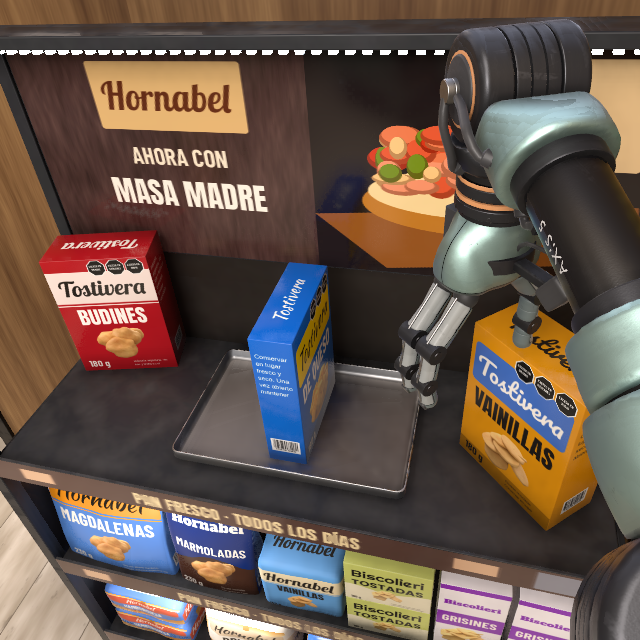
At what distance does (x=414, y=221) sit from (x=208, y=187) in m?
0.269

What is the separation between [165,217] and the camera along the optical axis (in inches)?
31.40

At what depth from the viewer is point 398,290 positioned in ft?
2.553

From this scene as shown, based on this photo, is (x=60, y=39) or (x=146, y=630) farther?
(x=146, y=630)

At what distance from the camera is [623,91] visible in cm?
55.8

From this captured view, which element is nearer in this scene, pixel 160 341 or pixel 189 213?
pixel 189 213

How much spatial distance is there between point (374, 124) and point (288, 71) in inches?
4.32

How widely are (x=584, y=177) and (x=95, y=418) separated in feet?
2.354

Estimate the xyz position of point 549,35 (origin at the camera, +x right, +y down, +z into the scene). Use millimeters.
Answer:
(134, -166, 336)

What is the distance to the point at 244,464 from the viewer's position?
2.335 ft

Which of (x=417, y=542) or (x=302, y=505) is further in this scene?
(x=302, y=505)

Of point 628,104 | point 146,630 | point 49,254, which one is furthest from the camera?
point 146,630

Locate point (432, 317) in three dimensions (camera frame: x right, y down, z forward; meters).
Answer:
(0.089, -0.002, 0.457)

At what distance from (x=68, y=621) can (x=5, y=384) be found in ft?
2.606

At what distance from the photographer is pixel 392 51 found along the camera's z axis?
0.589m

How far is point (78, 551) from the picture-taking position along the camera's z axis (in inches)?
36.17

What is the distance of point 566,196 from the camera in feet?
0.976

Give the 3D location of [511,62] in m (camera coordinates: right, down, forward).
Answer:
(0.110, -0.147, 0.331)

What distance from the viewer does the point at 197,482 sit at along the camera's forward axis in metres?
0.716

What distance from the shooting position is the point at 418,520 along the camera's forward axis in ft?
2.152

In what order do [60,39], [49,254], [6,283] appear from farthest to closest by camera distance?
[6,283] > [49,254] > [60,39]

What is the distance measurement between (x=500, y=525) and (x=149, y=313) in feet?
1.751

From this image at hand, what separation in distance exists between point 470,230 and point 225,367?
54.4 cm
